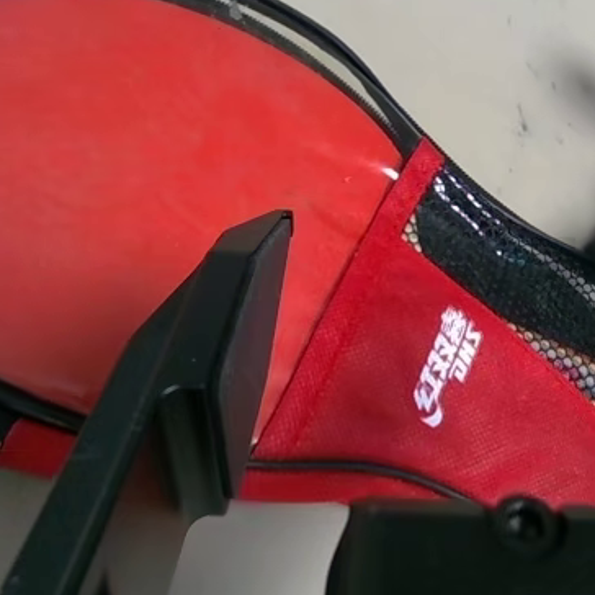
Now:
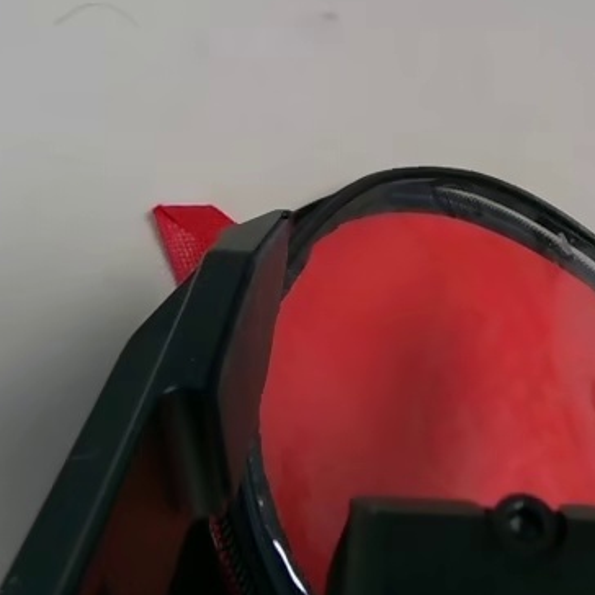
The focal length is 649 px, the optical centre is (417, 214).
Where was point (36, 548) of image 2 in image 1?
on the gripper
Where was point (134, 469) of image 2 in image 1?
on the gripper
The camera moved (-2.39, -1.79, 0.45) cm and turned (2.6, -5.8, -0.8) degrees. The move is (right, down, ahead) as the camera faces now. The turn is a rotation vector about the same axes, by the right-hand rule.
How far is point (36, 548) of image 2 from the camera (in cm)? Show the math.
In image 1: it moves with the camera, so can't triangulate
Depth by eye ≈ 5.9 cm
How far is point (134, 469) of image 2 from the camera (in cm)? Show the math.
In image 1: it moves with the camera, so can't triangulate
Depth by eye ≈ 6.9 cm
